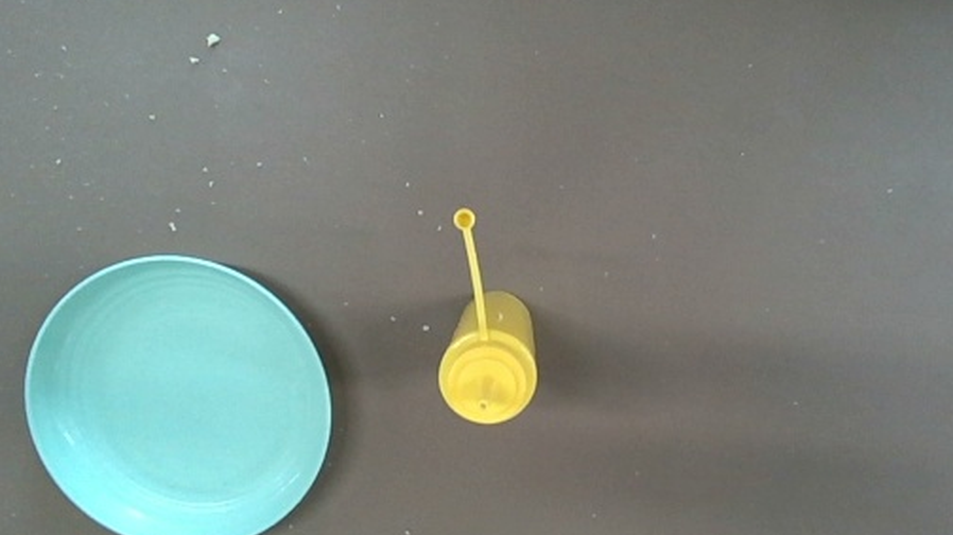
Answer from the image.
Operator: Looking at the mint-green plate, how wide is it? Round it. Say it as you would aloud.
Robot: twenty centimetres
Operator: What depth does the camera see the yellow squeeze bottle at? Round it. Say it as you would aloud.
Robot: thirty-five centimetres
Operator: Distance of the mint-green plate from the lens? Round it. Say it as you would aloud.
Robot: forty-nine centimetres
